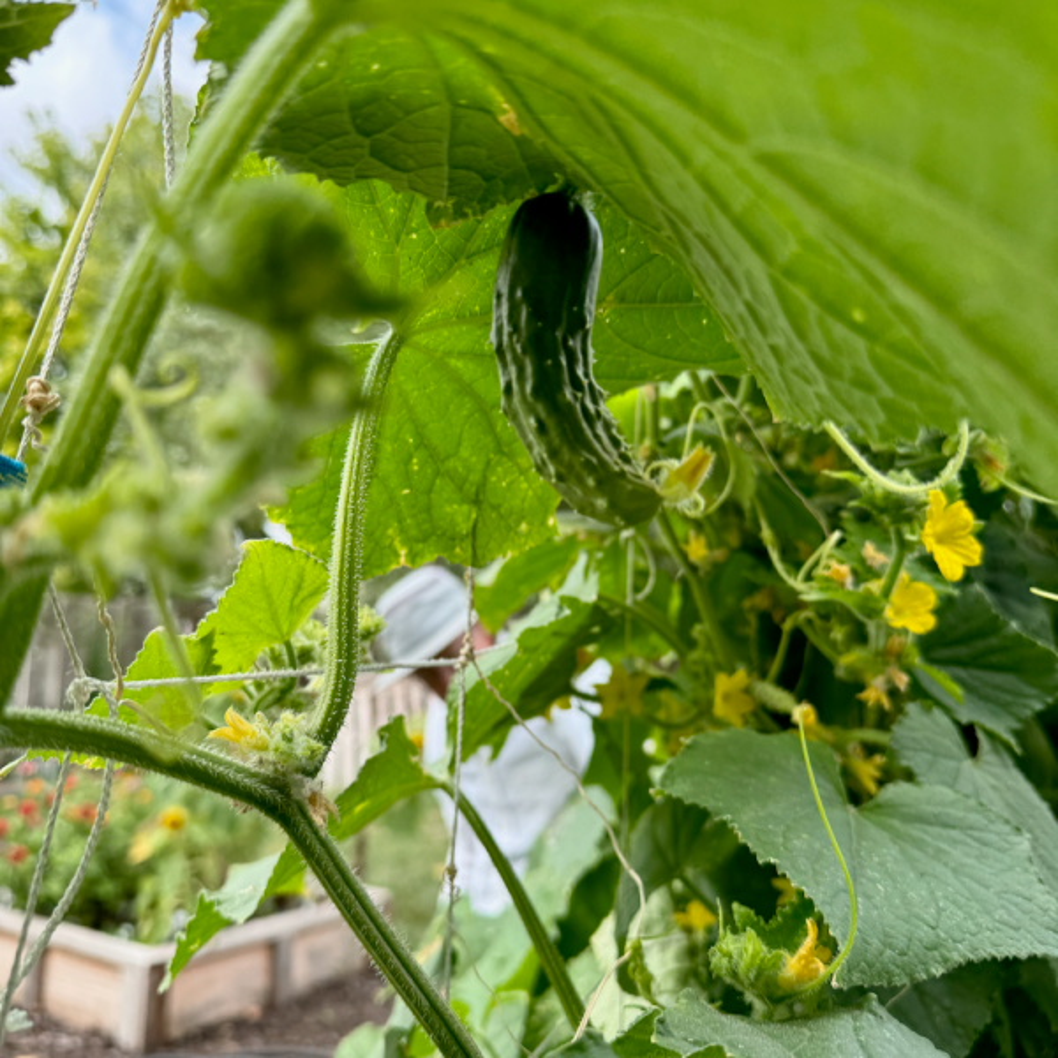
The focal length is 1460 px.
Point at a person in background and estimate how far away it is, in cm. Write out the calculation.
Location: (484, 778)
Endpoints: (413, 573), (526, 866)
Span in the image = √((526 - 413)² + (866 - 573)²) = 314 px
Physical span ≈ 63.1 cm
Distance = focal length × physical span / span in the image = 1460 × 63.1 / 314 = 293.4 cm
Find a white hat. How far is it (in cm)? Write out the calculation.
Location: (418, 619)
Endpoints: (374, 685), (452, 573)
Span in the image = √((452 - 374)² + (685 - 573)²) = 136 px
Physical span ≈ 27.4 cm
Distance = focal length × physical span / span in the image = 1460 × 27.4 / 136 = 294.1 cm
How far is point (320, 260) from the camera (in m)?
0.711
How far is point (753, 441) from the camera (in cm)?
154.6
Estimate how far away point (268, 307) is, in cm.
71.2
